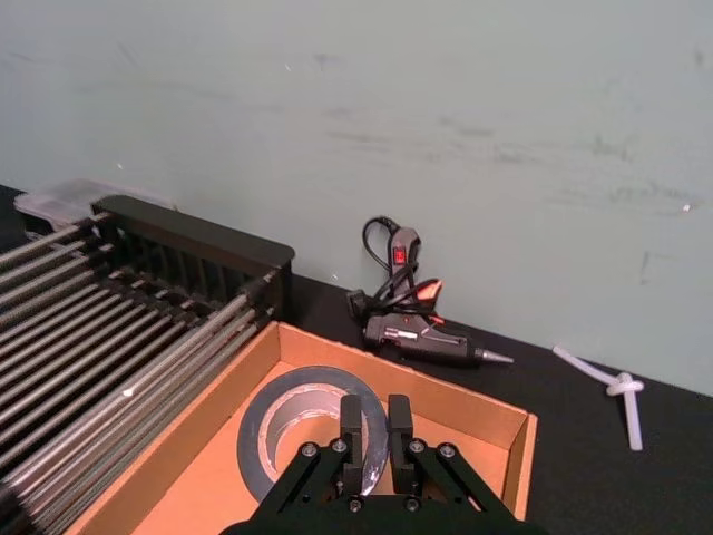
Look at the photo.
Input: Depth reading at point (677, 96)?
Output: 26.6cm
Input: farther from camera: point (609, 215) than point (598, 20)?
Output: Yes
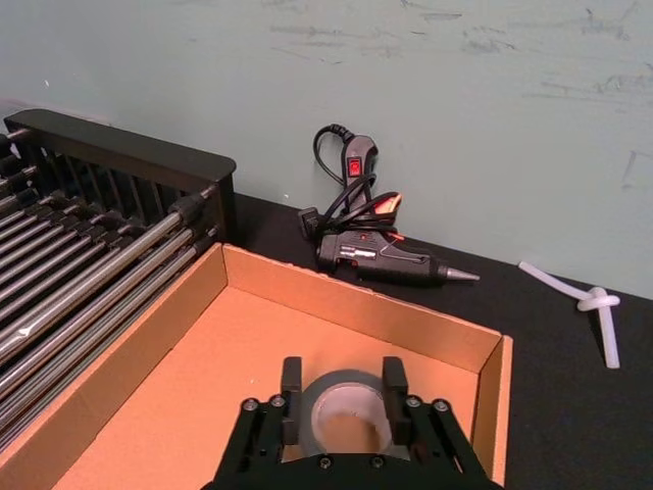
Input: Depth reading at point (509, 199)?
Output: 30.7cm
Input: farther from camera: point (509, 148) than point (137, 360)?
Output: Yes
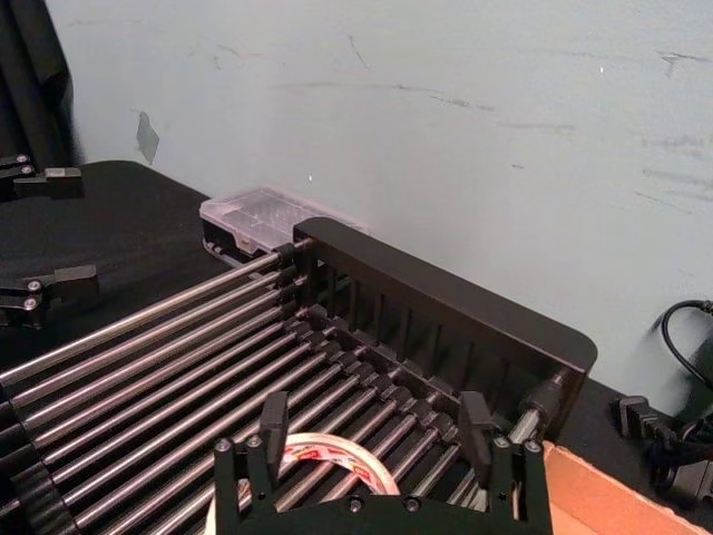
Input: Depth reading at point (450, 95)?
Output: 32.1cm
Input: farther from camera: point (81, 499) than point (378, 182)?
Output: No
